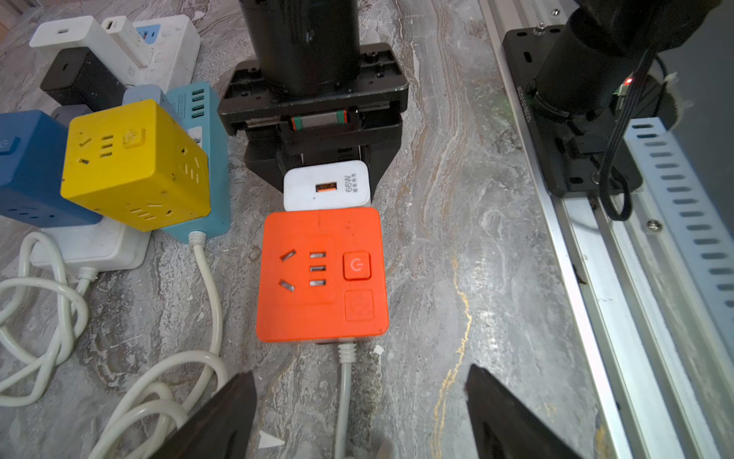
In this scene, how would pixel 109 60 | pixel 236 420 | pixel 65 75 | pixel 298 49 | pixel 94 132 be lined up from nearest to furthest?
1. pixel 236 420
2. pixel 298 49
3. pixel 94 132
4. pixel 65 75
5. pixel 109 60

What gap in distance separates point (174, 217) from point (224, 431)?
0.584 ft

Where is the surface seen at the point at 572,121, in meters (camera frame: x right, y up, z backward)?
(0.192, 0.096, -0.232)

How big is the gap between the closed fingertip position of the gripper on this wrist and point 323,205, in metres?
0.09

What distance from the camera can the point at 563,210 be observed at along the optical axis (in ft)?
0.72

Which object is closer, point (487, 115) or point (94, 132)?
point (94, 132)

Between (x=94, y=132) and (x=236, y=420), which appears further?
(x=94, y=132)

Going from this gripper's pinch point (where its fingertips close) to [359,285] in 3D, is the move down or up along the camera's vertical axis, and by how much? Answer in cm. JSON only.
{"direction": "up", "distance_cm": 2.7}

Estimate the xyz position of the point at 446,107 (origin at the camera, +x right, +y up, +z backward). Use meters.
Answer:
(0.091, 0.125, -0.270)

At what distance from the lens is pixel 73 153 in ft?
0.54

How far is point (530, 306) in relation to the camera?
0.19 metres

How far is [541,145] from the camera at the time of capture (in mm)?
234

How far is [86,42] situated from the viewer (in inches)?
8.80

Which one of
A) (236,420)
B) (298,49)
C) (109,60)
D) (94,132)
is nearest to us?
(236,420)

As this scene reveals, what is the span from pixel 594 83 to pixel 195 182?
0.33 meters

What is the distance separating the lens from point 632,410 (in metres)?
0.17

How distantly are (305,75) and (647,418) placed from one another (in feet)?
0.93

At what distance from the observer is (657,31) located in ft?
0.51

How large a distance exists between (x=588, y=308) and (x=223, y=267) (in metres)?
0.29

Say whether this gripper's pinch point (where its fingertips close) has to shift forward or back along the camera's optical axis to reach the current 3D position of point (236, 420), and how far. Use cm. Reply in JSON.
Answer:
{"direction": "back", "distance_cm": 1.7}

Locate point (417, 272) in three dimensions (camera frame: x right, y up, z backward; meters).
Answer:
(0.047, -0.029, -0.210)

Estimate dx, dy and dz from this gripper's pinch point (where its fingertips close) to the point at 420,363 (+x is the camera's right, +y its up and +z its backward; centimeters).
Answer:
(4.3, -3.7, -9.1)

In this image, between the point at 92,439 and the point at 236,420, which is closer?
the point at 236,420

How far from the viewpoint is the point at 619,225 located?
0.21 m

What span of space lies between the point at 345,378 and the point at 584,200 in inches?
9.43

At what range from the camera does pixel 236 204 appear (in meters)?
0.25

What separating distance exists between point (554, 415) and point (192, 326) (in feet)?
0.88
